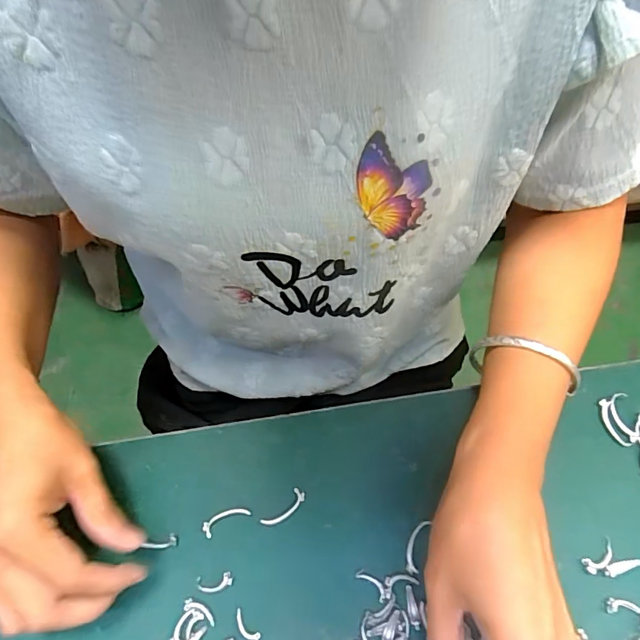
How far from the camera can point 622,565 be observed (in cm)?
26.1

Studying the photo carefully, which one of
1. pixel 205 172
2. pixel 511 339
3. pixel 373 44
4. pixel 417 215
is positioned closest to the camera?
pixel 373 44

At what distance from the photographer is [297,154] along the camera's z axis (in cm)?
20.7

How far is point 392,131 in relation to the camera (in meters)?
0.199

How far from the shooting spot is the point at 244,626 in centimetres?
25.4

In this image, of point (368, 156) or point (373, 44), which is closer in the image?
point (373, 44)

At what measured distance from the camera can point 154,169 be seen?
203 mm

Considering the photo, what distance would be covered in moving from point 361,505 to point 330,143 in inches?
8.50

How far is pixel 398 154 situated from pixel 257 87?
2.71 inches

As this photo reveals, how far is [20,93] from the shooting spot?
191 mm

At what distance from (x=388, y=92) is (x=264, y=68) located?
5.4 centimetres

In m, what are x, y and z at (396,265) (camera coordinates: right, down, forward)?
(0.044, -0.032, 0.259)

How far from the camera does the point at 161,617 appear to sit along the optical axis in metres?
0.257

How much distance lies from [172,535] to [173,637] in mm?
53

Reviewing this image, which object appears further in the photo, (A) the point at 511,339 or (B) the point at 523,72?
(A) the point at 511,339

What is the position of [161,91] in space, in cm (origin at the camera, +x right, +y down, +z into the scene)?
(-6.7, -9.7, 18.9)

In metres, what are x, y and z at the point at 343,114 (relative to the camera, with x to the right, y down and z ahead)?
(0.010, -0.091, 0.199)

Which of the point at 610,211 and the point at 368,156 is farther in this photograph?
the point at 610,211

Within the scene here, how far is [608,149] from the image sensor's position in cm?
26.2

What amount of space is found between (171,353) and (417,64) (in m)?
0.343

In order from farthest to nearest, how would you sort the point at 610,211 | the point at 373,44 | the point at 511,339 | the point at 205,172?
the point at 610,211
the point at 511,339
the point at 205,172
the point at 373,44

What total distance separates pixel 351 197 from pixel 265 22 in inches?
3.13

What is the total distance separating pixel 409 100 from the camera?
0.193 metres
